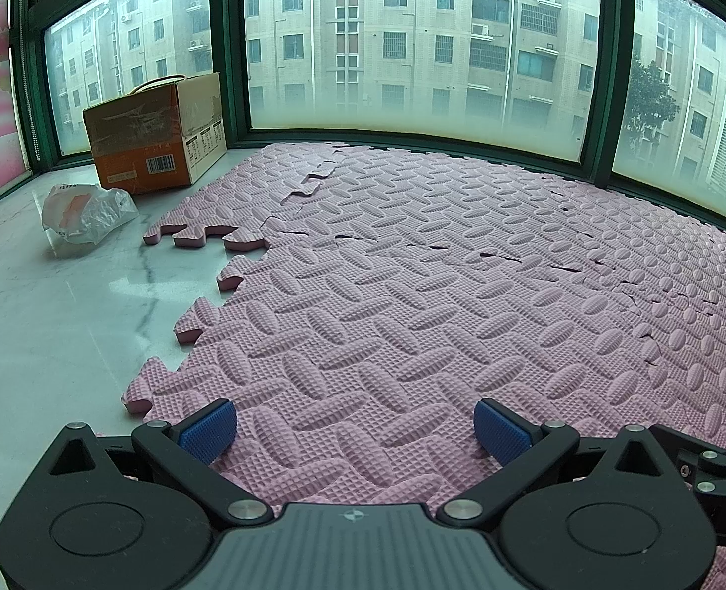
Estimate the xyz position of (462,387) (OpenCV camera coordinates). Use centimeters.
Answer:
(4.9, 4.5, 17.2)

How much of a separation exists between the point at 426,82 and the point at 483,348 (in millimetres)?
471

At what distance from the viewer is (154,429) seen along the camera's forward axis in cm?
8.4

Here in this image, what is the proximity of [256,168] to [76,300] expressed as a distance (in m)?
0.279

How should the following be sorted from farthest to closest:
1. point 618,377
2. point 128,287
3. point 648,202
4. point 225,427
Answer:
point 648,202 > point 128,287 > point 618,377 > point 225,427

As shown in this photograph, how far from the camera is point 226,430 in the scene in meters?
0.132

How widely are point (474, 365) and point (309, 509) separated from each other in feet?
0.465

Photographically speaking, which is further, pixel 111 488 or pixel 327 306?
pixel 327 306

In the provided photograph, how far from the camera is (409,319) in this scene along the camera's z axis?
213mm

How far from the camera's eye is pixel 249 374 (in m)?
0.177

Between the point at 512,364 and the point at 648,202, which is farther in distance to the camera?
the point at 648,202

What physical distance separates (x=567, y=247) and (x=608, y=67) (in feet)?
1.190

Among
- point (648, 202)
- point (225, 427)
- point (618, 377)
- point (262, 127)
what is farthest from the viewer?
point (262, 127)

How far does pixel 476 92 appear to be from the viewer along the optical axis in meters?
0.489

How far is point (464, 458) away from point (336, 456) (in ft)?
0.176

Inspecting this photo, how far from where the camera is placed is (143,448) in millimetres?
73

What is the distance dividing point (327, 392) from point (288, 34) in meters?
0.582

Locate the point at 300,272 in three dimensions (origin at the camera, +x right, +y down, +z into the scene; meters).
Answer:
(-0.043, -0.016, 0.248)

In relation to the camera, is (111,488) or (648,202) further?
(648,202)

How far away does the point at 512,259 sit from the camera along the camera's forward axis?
274 millimetres

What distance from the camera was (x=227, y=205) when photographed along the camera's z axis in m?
0.345

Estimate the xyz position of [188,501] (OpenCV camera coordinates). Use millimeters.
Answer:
(-34, 40, 57)

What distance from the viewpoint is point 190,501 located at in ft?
0.189
